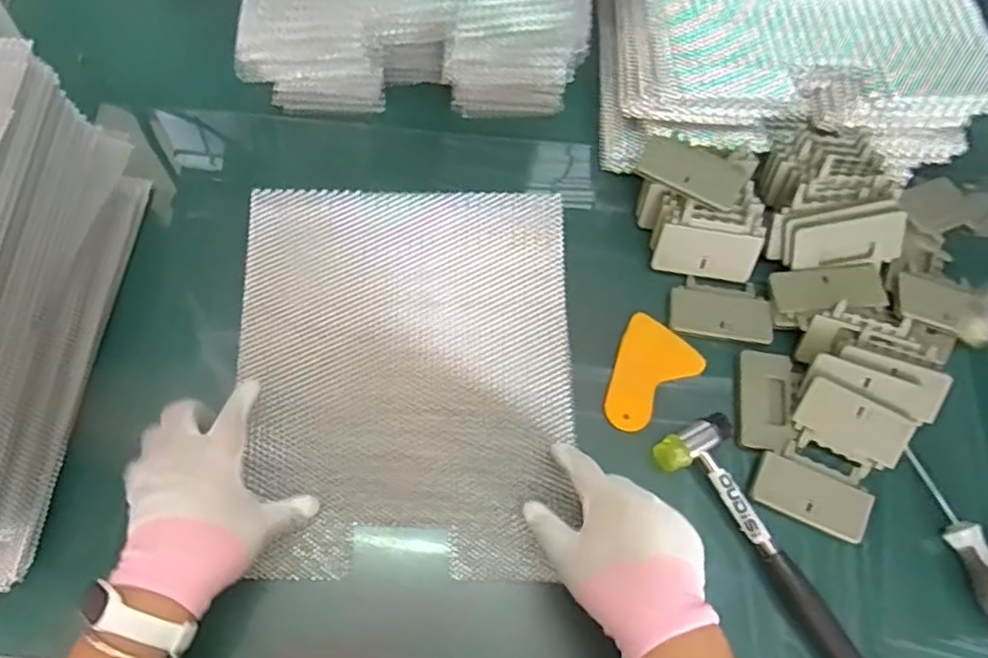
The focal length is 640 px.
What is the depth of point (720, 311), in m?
0.55
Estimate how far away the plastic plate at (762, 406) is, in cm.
52.9
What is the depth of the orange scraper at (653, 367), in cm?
54.1
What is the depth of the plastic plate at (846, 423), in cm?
51.4
